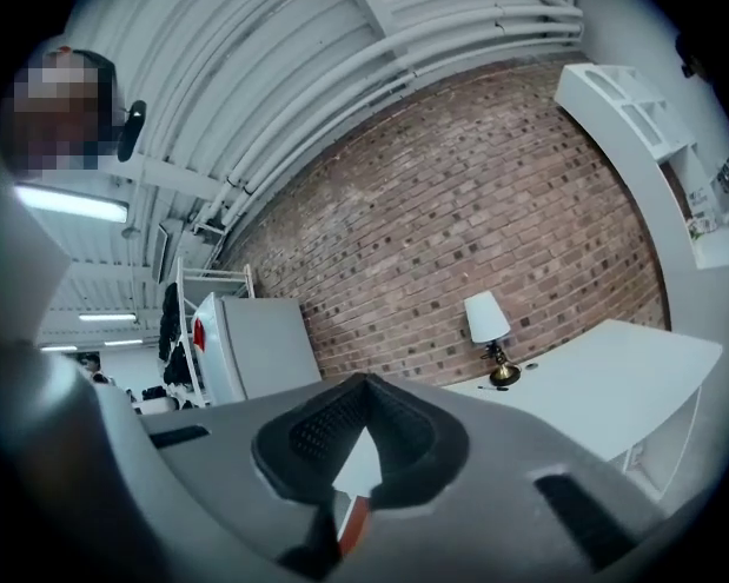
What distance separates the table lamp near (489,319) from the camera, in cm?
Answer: 57.8 centimeters.
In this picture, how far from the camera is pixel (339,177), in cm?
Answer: 108.6 centimeters.
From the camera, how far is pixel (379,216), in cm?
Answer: 95.1 centimeters.
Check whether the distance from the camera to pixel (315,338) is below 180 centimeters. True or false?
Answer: True.
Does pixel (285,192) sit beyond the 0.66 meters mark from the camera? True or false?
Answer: True.
